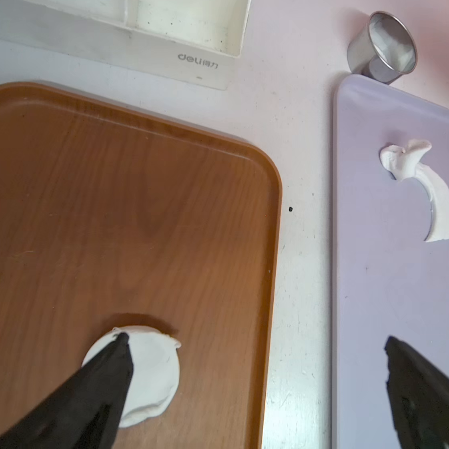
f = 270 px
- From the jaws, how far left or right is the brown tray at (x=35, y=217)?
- left: 14.5 cm
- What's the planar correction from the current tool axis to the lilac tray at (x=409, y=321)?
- right: 15.8 cm, down: 13.4 cm
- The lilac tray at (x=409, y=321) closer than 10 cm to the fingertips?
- no
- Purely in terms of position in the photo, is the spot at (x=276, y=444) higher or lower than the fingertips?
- lower
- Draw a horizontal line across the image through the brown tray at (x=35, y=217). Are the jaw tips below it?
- yes
